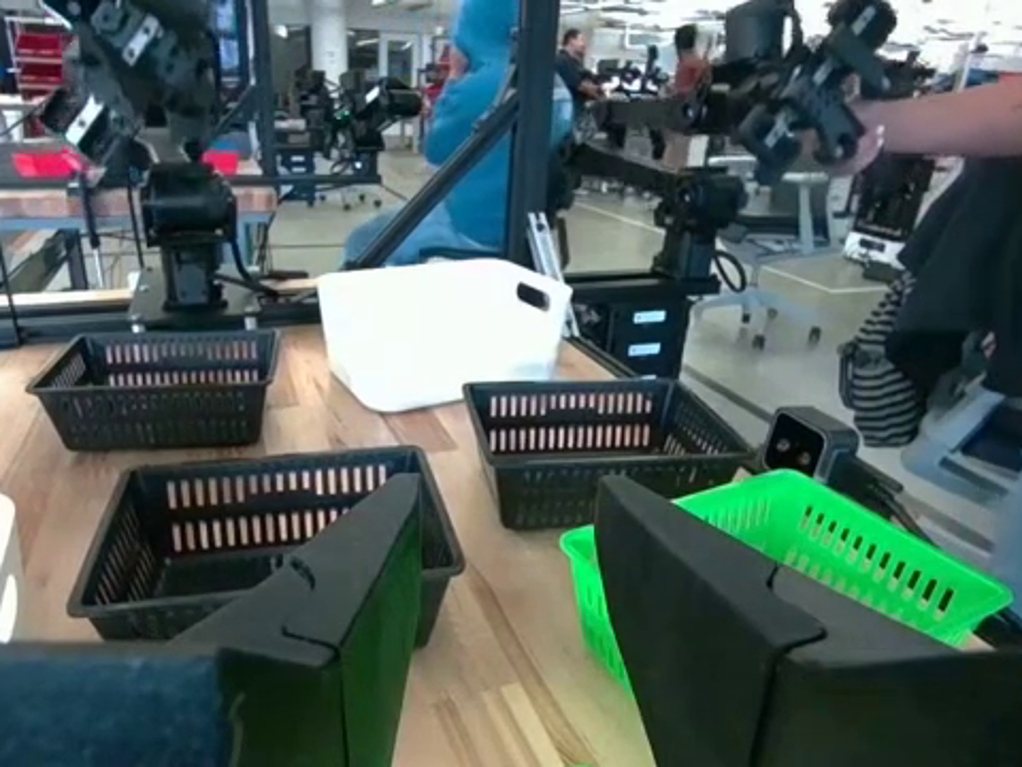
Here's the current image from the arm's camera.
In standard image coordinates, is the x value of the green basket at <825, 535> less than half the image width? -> no
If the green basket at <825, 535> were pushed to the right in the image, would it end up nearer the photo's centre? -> no
